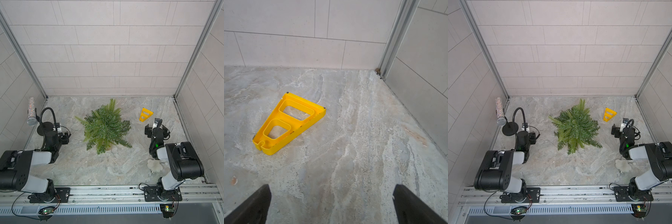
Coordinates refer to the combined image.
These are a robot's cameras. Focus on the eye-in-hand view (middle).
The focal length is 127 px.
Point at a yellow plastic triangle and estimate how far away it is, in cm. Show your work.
Position in the image: (289, 123)
Edges: (268, 155), (307, 100)
Size in the image = √((307 − 268)² + (155 − 100)²) = 67 px
Physical size ≈ 12.3 cm
Depth = focal length × physical size / size in the image = 127 × 12.3 / 67 = 23.3 cm
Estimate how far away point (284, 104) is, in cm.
26.6
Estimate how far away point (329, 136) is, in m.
0.237
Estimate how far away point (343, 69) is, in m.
0.436
